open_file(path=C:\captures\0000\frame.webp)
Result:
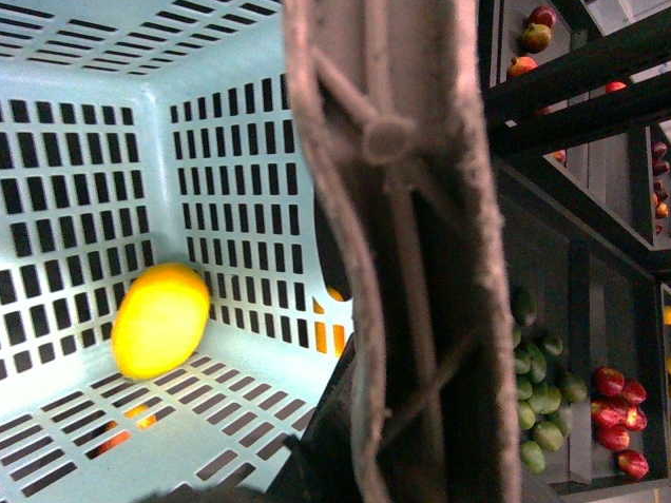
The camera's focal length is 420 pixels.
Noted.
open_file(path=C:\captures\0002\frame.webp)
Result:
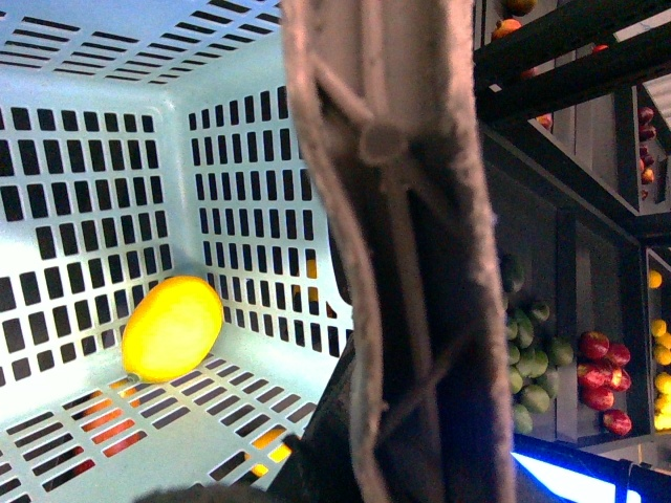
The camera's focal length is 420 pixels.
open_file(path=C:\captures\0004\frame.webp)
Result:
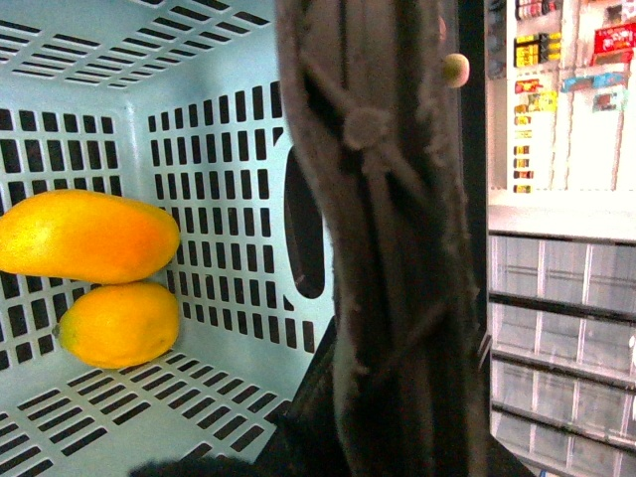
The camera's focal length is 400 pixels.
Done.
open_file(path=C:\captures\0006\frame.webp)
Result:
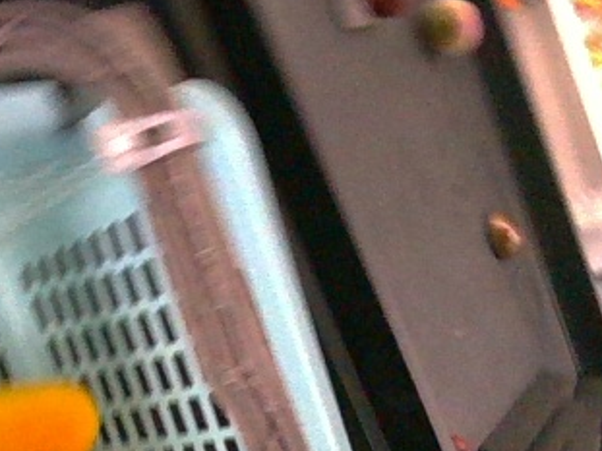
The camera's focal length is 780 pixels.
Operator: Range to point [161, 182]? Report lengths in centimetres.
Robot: Around 18.3 cm.
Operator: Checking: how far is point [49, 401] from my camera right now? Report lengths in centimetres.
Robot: Around 42.8 cm.
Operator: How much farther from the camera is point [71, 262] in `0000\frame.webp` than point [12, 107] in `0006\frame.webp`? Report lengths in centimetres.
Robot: 3.9 cm.
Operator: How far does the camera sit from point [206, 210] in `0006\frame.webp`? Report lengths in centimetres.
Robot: Around 18.8 cm.
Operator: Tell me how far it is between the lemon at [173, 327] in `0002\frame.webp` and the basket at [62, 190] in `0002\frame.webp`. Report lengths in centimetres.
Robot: Around 11.6 cm.
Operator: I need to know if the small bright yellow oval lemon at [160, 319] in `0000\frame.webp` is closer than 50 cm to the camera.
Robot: Yep.
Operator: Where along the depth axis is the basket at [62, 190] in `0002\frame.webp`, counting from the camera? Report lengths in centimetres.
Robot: Around 27.3 cm.
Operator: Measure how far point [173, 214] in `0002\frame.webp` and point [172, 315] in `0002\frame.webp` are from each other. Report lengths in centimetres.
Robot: Around 8.4 cm.
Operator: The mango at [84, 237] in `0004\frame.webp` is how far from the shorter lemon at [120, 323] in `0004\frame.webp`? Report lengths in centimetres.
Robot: Around 5.9 cm.
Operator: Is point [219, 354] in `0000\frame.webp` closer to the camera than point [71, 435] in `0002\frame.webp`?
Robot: Nope.
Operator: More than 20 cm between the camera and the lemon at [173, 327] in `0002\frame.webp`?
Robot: Yep.
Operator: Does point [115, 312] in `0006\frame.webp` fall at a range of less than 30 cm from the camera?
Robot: Nope.
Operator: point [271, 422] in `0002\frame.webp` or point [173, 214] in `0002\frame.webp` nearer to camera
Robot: Point [271, 422] in `0002\frame.webp`.
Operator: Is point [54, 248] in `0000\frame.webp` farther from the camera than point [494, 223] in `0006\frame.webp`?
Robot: Nope.
